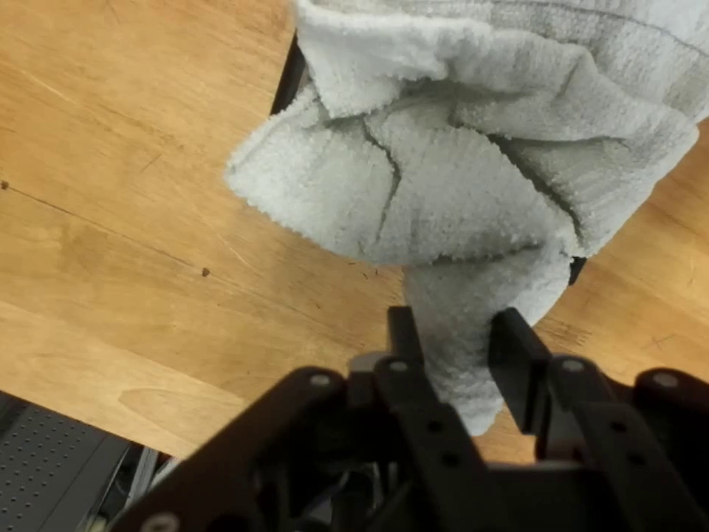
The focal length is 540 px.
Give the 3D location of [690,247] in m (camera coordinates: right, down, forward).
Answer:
(0.216, -0.012, 0.348)

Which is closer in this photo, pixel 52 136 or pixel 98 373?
pixel 52 136

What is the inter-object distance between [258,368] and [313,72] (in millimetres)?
247

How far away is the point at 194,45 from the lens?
0.31 m

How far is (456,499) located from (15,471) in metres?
1.16

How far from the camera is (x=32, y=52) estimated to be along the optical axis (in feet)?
1.04

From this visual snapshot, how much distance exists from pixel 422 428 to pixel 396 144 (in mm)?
122

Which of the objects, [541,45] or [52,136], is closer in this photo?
[541,45]

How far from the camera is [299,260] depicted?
35.5 centimetres

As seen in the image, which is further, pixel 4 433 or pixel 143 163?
pixel 4 433

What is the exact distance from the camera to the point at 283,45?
31.2 cm

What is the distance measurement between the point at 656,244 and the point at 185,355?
323 mm

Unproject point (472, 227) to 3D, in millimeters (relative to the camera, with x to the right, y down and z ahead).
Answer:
(37, -12, 170)

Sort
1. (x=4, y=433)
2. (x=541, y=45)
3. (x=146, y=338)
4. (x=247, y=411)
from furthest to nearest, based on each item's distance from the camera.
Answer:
(x=4, y=433) > (x=146, y=338) > (x=541, y=45) > (x=247, y=411)

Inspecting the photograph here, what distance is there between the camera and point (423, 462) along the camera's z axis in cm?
8.7

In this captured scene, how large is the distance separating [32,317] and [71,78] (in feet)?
0.54

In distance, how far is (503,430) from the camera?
1.294 feet

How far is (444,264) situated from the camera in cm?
18.3

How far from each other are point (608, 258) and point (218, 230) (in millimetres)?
253

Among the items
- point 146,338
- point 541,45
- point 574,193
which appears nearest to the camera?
point 541,45

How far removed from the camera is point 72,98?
32.4cm

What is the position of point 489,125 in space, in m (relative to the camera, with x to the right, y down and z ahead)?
(0.050, -0.052, 0.202)

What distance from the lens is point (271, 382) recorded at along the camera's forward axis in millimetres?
385
